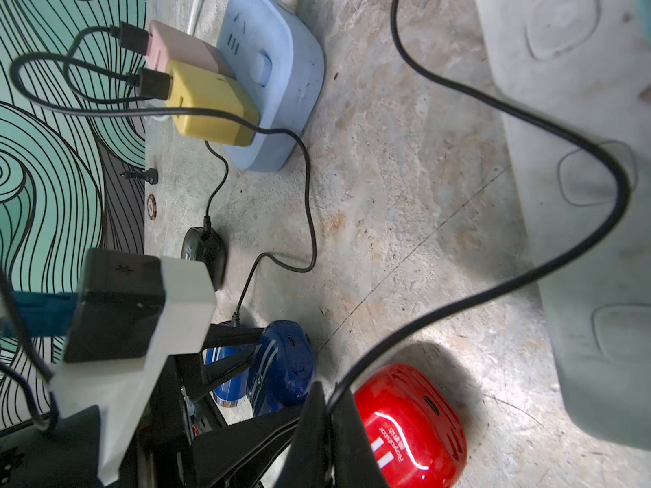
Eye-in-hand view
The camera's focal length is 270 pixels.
**What's the z-distance of the pale plastic power strip at column 610, row 270 from the camera?
a: 3.0 in b: 1.4 in**
a

**Check whether point column 389, row 40 lies at a greater depth than point column 159, row 370.
a: No b: Yes**
b

**What's the depth of the glossy red dome-shaped shaver at column 408, row 427 in this frame?
a: 5.0 in b: 14.9 in c: 8.6 in**
a

**Give me the depth of point column 571, row 118.
a: 11.1 in b: 3.1 in c: 5.9 in**
b

**Find the depth of point column 497, row 20.
a: 3.5 in b: 7.4 in**
a

**Depth ordering question: point column 26, row 142 in front of point column 451, row 154 relative to the camera?
a: No b: Yes**
a

**i need the depth for point column 186, row 299
a: 4.3 in b: 0.6 in c: 2.2 in d: 1.1 in**
a

**Determine the distance from the pale plastic power strip at column 610, row 270 to the glossy red dome-shaped shaver at column 408, row 427.
a: 2.6 in b: 3.8 in c: 5.8 in**
b

